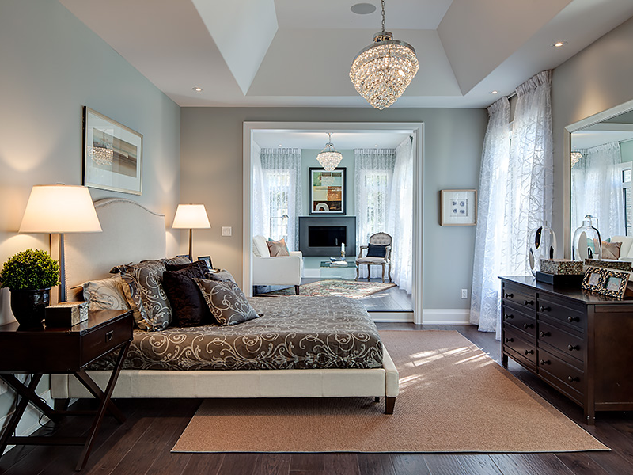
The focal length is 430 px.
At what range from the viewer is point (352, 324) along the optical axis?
9.61 feet

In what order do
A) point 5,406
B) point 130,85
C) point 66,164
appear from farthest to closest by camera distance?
point 130,85 → point 66,164 → point 5,406

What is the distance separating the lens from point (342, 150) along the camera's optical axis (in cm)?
903

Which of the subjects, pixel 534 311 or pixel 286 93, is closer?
pixel 534 311

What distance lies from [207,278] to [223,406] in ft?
3.16

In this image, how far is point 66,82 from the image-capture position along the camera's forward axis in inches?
110

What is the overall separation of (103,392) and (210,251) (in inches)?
99.6

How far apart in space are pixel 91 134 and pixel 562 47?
3555mm

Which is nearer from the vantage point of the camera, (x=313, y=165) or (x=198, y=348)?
(x=198, y=348)

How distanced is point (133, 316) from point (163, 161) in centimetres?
223

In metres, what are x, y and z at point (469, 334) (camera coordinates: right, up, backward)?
(1.68, -1.06, -4.68)

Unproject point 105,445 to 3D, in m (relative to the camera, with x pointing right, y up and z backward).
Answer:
(-1.14, -1.12, -2.35)

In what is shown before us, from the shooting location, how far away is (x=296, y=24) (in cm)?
419

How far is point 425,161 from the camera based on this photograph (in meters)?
5.07

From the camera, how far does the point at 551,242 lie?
354 centimetres

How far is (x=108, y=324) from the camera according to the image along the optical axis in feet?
7.54

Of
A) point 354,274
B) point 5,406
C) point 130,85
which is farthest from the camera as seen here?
point 354,274

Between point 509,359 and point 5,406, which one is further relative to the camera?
point 509,359

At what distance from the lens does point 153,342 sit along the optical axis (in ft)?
8.75

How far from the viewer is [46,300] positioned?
7.37ft

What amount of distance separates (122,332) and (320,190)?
690 cm

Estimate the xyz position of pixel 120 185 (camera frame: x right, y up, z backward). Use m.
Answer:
(-1.57, 0.42, -3.49)

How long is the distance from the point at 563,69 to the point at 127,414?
4.26 metres
